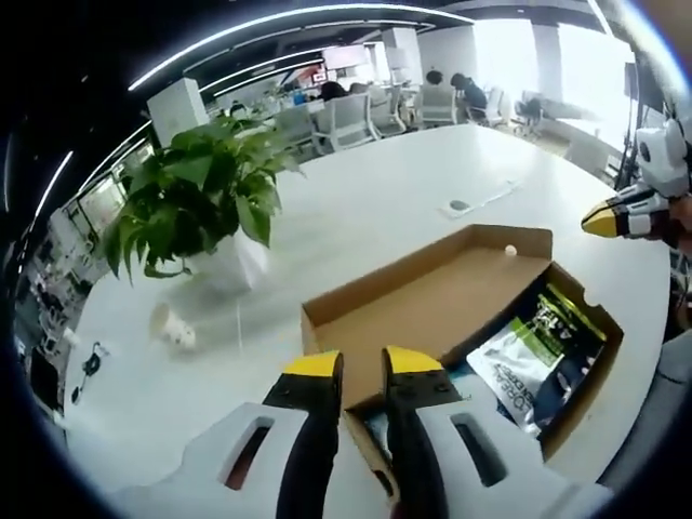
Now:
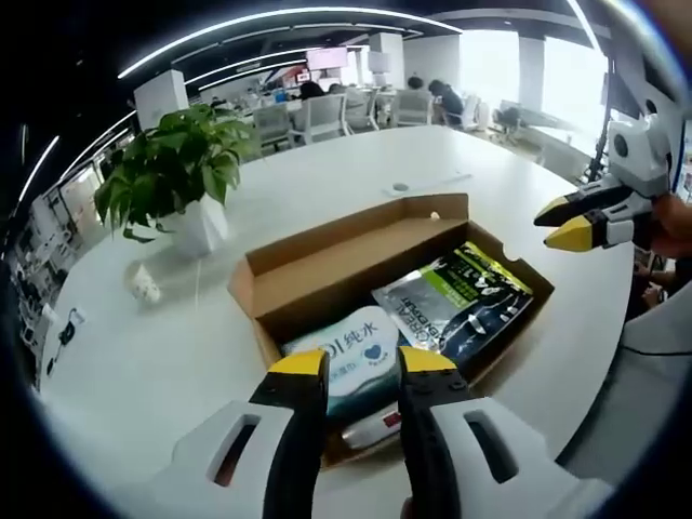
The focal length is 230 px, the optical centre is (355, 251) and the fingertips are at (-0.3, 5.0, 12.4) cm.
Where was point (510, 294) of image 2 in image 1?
[589, 343]
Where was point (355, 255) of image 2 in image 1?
[428, 301]
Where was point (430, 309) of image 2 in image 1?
[525, 372]
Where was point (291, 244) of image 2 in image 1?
[356, 290]
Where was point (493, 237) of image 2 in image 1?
[575, 280]
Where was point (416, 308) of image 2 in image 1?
[512, 372]
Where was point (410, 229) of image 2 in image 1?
[486, 267]
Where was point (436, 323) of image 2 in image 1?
[531, 387]
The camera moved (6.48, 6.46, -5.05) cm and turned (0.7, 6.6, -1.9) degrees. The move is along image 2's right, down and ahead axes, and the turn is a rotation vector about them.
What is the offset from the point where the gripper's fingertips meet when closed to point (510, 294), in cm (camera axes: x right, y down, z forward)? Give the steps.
Match in image 1: (589, 343)
Lens distortion: too large to triangulate
Depth by eye ~ 21.4 cm
Right of the camera ~ 17.6 cm
Down from the camera ~ 4.8 cm
From the fingertips = (right, down, depth) - fingertips = (17.6, 4.8, 21.4) - (-0.3, 5.0, 12.4) = (17.9, -0.2, 9.0) cm
Would closing now pinch that exact spot? no
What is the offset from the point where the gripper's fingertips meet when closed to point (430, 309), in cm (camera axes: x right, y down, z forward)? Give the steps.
Match in image 1: (525, 372)
Lens distortion: too large to triangulate
Depth by eye ~ 22.0 cm
Right of the camera ~ 7.6 cm
Down from the camera ~ 5.9 cm
From the fingertips = (right, down, depth) - fingertips = (7.6, 5.9, 22.0) - (-0.3, 5.0, 12.4) = (7.9, 0.9, 9.6) cm
Would closing now pinch that exact spot? no
